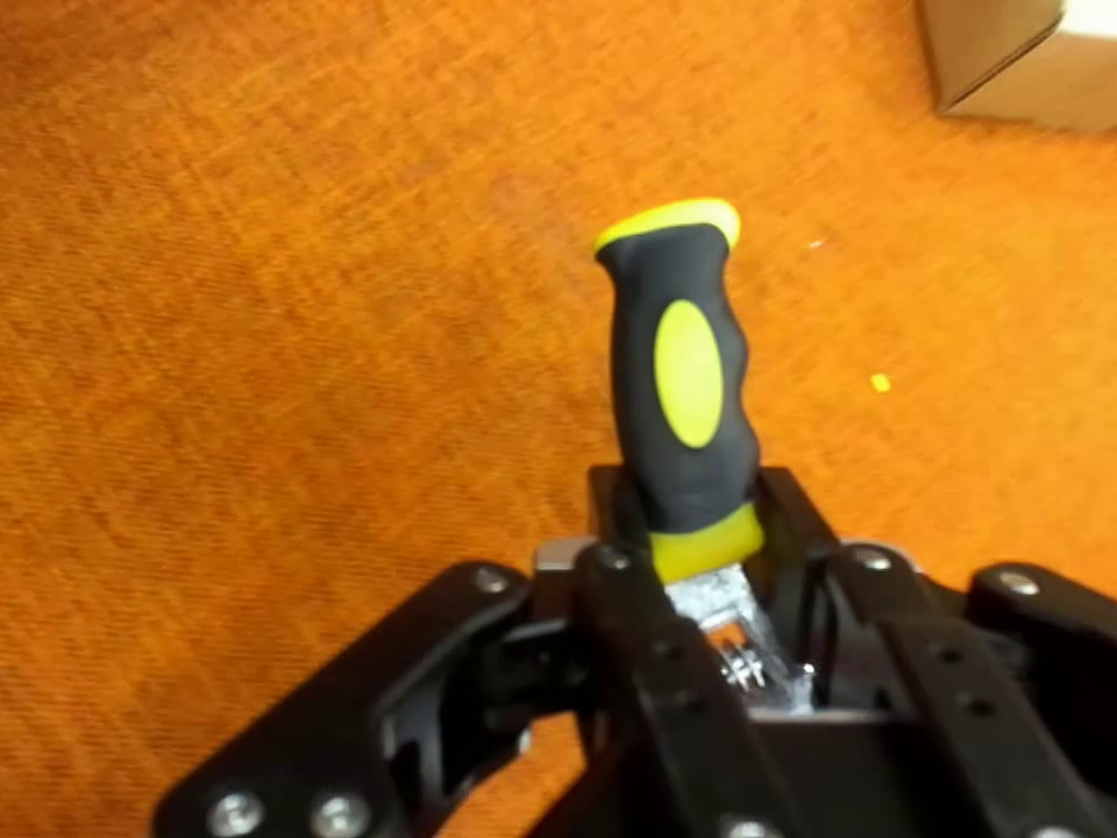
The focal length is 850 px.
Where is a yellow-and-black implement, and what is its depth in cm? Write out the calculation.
Location: (687, 373)
Edges: (620, 475), (757, 453)
Size in the image = √((757 - 620)² + (475 - 453)²) = 139 px
Actual size ≈ 2.7 cm
Depth = focal length × actual size / size in the image = 850 × 2.7 / 139 = 16.5 cm
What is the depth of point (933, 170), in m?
0.332
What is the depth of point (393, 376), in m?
0.248
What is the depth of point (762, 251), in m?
0.300
